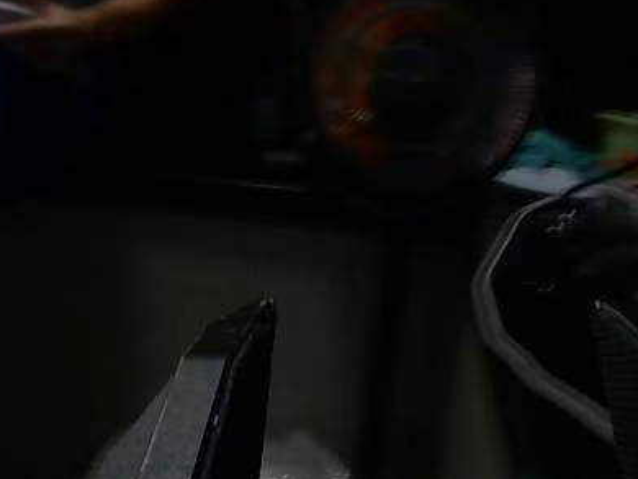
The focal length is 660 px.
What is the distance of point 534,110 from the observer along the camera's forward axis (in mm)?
759

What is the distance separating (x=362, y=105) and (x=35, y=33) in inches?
14.63

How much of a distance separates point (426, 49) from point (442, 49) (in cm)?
1.9

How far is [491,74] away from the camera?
30.20 inches

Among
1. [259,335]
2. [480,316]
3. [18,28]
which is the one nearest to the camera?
[259,335]

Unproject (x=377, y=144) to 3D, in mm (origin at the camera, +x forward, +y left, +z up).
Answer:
(790, -70, 114)

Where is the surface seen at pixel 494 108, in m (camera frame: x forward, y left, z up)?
(0.765, -0.207, 0.154)

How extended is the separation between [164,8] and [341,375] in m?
0.543

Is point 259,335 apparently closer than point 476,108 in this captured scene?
Yes

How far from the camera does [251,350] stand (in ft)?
0.303

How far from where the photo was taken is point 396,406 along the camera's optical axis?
0.924 meters

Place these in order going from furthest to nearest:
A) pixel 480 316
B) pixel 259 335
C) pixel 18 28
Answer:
pixel 18 28, pixel 480 316, pixel 259 335

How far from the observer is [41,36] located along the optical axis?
75.8 centimetres

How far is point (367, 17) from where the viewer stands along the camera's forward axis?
785 mm

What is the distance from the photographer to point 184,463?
0.241 ft

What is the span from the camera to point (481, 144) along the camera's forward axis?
2.528ft

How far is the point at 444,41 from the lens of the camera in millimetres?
776

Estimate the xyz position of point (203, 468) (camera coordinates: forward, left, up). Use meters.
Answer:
(0.073, 0.012, -0.025)

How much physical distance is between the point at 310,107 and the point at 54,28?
29.8 centimetres

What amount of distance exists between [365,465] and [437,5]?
62.5 cm

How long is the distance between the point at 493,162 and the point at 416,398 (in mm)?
355

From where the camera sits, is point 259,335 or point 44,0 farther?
point 44,0
